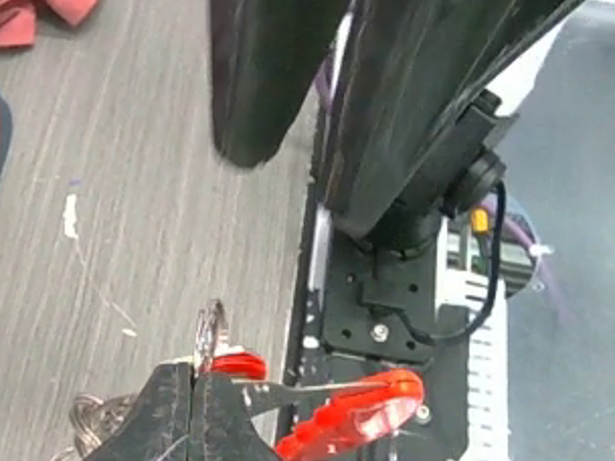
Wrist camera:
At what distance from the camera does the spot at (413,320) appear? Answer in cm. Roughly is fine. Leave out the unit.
50
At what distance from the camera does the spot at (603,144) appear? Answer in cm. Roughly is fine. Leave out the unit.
62
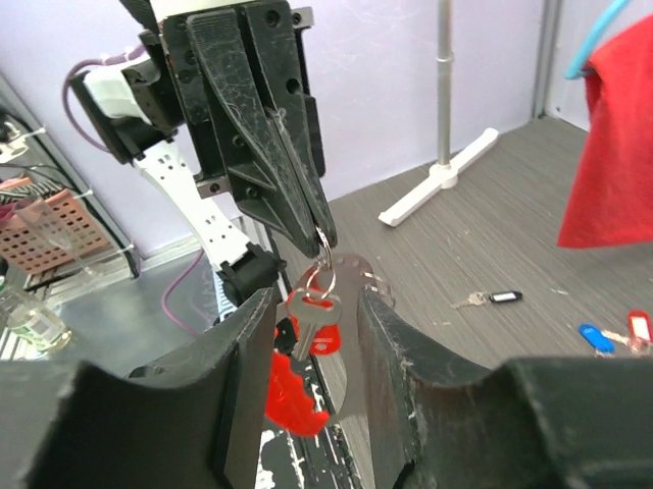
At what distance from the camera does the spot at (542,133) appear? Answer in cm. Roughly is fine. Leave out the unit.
88
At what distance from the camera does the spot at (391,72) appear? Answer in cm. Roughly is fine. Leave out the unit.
82
